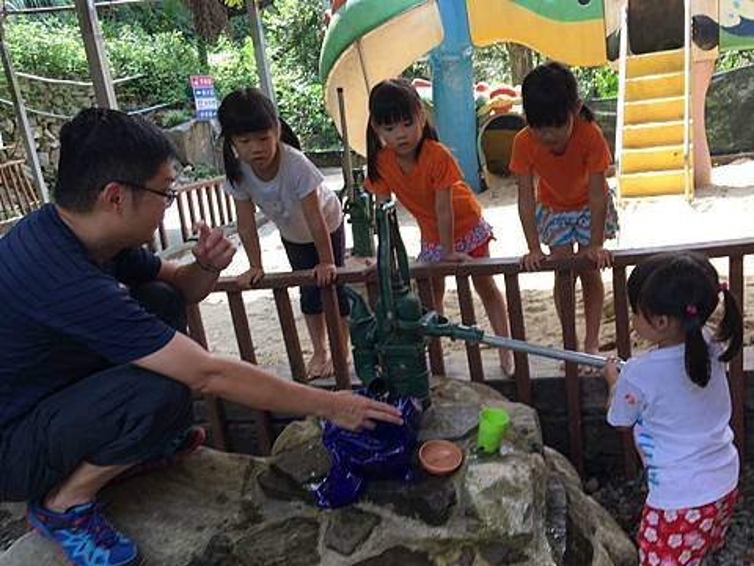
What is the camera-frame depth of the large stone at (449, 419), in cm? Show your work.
Edge pixels: (420, 421), (478, 422)
Actual size across the view ~ 17.2 cm
Size in pixels = sqrt((478 - 420)**2 + (422 - 421)**2) = 58 px
Focal length ~ 780 px
Distance from the camera = focal length * actual size / size in pixels = 780 * 17.2 / 58 = 231.3 cm
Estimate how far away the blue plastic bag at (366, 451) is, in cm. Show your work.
Edge pixels: (414, 399), (318, 504)
Actual size across the view ~ 37.7 cm
Size in pixels = sqrt((414 - 318)**2 + (504 - 399)**2) = 142 px
Distance from the camera = focal length * actual size / size in pixels = 780 * 37.7 / 142 = 207.1 cm
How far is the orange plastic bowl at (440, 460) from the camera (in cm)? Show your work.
Edge pixels: (418, 457), (463, 457)
Actual size across the view ~ 12.3 cm
Size in pixels = 463 - 418 = 45 px
Distance from the camera = focal length * actual size / size in pixels = 780 * 12.3 / 45 = 213.2 cm
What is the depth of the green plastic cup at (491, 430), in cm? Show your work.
Edge pixels: (496, 406), (490, 454)
Actual size across the view ~ 13.3 cm
Size in pixels = sqrt((496 - 490)**2 + (454 - 406)**2) = 48 px
Distance from the camera = focal length * actual size / size in pixels = 780 * 13.3 / 48 = 216.1 cm
